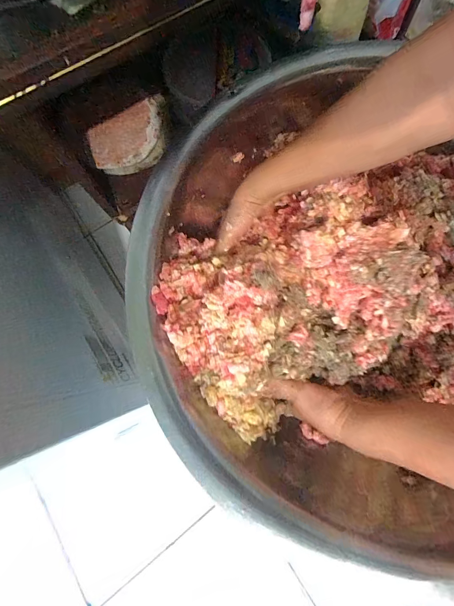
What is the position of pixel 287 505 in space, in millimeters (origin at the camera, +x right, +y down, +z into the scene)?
(61, 188, 362)

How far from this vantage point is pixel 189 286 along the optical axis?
1.304ft

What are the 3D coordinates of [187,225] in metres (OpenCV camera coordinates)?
(-0.067, -0.138, 0.521)

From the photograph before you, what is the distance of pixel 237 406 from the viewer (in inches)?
15.10

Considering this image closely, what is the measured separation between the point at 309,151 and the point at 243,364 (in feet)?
0.768

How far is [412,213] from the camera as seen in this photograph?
0.341 m

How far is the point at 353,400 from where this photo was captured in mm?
380

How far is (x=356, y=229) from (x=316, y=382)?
7.35 inches

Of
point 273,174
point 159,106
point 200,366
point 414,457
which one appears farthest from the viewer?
point 159,106

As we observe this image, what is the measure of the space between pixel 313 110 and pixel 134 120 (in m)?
0.300

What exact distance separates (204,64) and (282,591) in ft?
3.864

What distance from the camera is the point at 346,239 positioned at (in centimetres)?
33.6

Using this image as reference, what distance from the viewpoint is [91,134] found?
50.5 centimetres

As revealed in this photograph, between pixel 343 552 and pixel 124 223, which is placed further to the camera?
pixel 124 223

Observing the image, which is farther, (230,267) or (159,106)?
(159,106)

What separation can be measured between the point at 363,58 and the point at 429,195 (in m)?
0.234

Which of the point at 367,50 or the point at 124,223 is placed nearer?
the point at 367,50

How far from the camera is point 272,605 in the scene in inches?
36.72

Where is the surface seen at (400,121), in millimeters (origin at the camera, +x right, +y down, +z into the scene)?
(156, -166, 252)

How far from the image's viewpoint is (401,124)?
0.254m

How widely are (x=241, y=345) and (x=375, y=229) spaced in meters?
0.184

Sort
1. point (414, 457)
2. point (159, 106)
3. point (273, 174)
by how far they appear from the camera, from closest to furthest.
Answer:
point (414, 457) → point (273, 174) → point (159, 106)

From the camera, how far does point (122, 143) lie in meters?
0.504
